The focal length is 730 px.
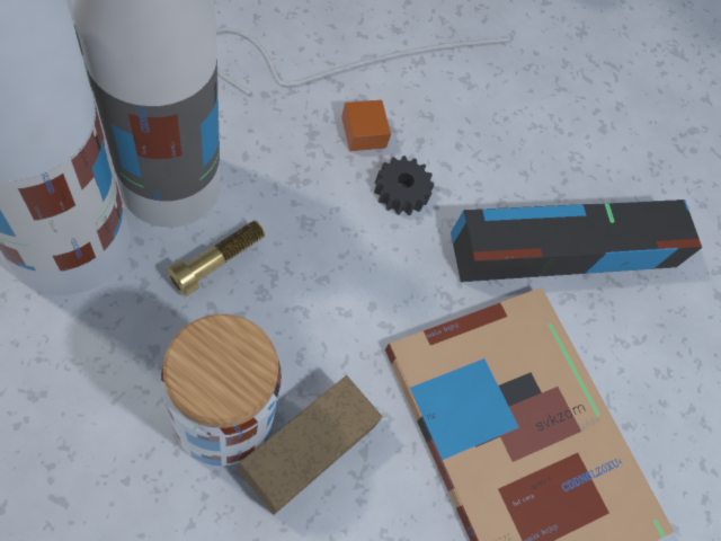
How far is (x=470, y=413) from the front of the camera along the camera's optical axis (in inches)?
20.36

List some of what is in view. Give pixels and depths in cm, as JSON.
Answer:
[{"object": "bolt", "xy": [213, 258], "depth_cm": 52.9}, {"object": "block", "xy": [365, 125], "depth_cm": 59.6}, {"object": "book", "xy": [523, 429], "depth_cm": 51.8}, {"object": "box", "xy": [572, 239], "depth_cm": 56.1}]

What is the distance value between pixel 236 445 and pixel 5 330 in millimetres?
196

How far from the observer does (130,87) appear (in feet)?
1.33

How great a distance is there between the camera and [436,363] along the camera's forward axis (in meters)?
0.53

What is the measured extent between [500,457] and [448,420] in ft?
0.14

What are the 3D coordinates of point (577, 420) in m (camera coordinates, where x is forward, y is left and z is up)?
(0.527, -0.156, -0.108)

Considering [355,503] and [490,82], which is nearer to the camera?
[355,503]

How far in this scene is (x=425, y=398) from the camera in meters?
0.52

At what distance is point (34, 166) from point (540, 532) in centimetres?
38.5

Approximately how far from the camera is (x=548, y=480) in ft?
1.66

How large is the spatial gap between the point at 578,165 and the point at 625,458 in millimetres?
255

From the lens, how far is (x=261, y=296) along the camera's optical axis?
1.784 ft

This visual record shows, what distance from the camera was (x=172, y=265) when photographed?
1.709ft

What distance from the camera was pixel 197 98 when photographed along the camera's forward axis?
435mm

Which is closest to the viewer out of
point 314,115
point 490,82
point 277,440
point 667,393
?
point 277,440

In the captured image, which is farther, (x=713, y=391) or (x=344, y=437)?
(x=713, y=391)

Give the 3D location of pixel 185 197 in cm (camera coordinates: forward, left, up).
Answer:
(52.2, 12.5, 5.2)
